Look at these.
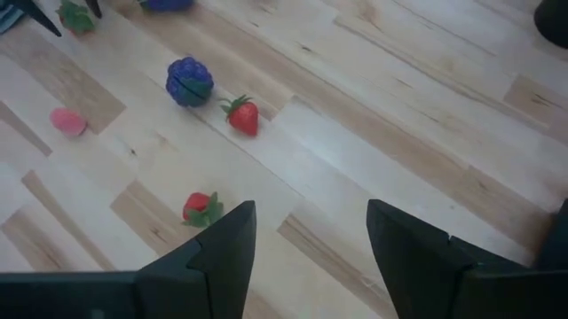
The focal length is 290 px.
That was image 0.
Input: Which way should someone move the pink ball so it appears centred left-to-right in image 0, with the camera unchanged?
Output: right
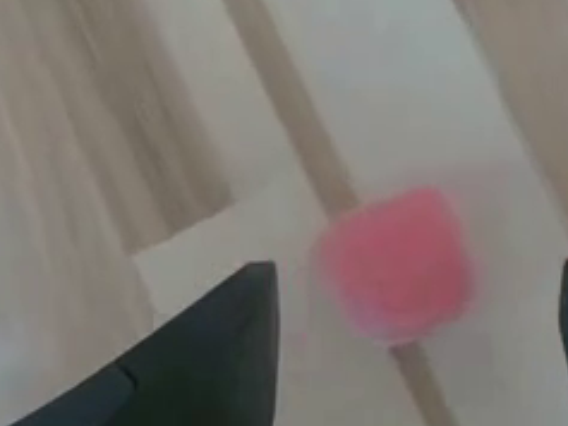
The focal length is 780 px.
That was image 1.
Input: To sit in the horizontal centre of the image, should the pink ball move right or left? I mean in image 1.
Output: left
